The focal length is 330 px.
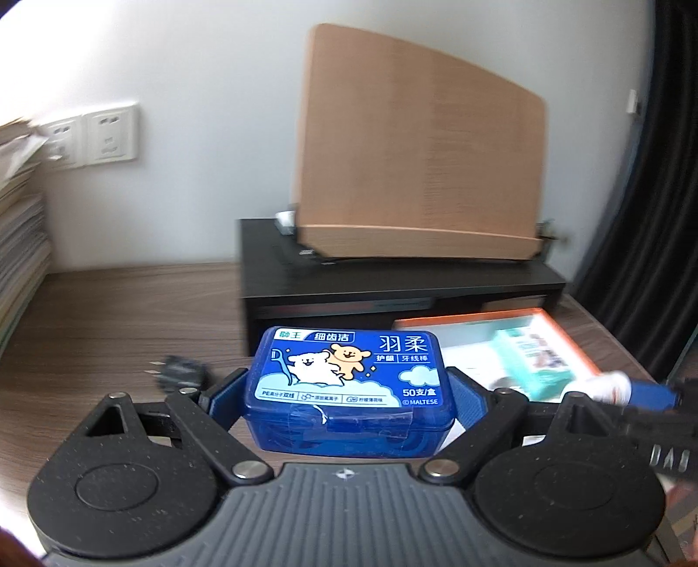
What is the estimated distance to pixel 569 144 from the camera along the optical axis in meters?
0.550

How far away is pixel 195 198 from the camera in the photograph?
420 millimetres

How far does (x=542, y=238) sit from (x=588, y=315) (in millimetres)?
183

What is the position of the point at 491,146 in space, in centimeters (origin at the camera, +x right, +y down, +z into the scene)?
(20.1, -21.0, 38.3)

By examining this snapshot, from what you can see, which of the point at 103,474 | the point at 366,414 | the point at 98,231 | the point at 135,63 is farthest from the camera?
the point at 98,231

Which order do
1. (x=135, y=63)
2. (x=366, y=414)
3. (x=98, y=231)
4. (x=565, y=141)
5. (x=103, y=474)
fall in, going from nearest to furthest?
(x=103, y=474) < (x=366, y=414) < (x=135, y=63) < (x=98, y=231) < (x=565, y=141)

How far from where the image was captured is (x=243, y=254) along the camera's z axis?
358 mm

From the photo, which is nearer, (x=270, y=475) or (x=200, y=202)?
(x=270, y=475)

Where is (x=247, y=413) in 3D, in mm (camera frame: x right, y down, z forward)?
(-38, 44, 114)

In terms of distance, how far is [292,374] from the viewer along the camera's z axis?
0.127 metres

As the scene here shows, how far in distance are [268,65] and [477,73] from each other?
28.3 cm

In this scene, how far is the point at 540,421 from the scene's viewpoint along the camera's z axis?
0.086 metres

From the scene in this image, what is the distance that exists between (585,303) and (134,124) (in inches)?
45.40

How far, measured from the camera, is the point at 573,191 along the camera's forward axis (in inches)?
24.90

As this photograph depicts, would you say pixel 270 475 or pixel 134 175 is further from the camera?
pixel 134 175

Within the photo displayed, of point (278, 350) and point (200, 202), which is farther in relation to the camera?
point (200, 202)

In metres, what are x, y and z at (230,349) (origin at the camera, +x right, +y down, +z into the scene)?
(-0.127, 0.057, 0.337)

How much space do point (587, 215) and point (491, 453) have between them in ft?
3.069

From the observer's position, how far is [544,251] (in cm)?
58.0

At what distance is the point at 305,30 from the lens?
32.7 cm

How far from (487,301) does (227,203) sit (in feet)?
1.324

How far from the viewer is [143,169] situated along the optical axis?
0.369 metres

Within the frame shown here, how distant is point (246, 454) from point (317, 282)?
0.272 meters
